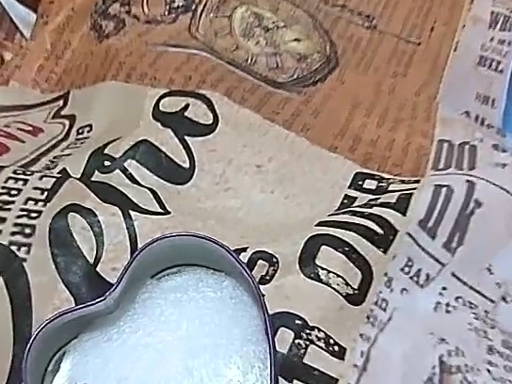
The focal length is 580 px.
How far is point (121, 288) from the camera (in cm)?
23.9
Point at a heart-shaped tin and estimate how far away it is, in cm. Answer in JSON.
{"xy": [178, 329], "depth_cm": 23.7}
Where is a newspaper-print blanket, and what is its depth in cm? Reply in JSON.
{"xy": [507, 224], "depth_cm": 30.9}
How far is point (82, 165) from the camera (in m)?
0.341
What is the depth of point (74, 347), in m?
0.235
